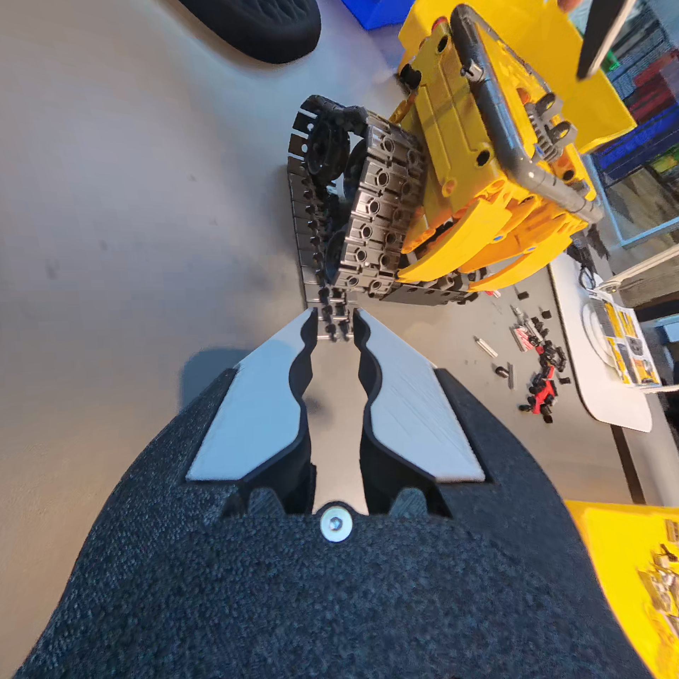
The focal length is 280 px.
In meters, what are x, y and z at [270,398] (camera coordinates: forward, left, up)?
(0.083, 0.020, -0.017)

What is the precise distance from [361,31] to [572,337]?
16.30 inches

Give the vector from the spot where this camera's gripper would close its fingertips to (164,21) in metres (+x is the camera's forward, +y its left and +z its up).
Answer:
(0.036, 0.115, 0.196)

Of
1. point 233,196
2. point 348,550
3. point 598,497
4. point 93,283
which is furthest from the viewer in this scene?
point 598,497

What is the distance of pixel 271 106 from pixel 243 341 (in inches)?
7.28

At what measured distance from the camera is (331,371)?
0.557 ft

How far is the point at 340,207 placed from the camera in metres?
0.179

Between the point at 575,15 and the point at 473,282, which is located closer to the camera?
the point at 473,282

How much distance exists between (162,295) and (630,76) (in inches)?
229.50

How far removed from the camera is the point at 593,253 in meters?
0.462

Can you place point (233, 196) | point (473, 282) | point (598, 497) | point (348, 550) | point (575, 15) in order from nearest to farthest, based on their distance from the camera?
1. point (348, 550)
2. point (233, 196)
3. point (473, 282)
4. point (598, 497)
5. point (575, 15)

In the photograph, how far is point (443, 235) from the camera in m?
0.134

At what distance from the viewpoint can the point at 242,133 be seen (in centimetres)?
19.1

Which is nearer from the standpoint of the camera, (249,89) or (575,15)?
(249,89)

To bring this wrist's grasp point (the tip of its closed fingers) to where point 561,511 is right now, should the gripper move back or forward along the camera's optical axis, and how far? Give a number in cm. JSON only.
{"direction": "back", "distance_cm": 9.5}

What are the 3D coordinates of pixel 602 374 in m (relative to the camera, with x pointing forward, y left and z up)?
(0.332, -0.307, -0.041)

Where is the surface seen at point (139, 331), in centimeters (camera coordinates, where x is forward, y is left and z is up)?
(12.9, 9.1, 0.4)

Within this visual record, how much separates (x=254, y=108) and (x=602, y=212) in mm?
226

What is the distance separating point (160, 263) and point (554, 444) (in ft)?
1.082

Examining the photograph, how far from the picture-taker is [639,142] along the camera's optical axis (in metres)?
3.396

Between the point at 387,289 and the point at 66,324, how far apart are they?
0.481 feet

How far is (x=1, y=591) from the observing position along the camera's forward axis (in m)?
0.090

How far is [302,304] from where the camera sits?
175 mm

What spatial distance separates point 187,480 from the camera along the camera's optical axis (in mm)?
62

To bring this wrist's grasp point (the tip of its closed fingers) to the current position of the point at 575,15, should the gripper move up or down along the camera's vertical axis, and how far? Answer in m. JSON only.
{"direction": "up", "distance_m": 0.668}

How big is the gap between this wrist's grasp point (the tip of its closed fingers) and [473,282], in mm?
104

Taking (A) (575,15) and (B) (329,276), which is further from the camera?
(A) (575,15)
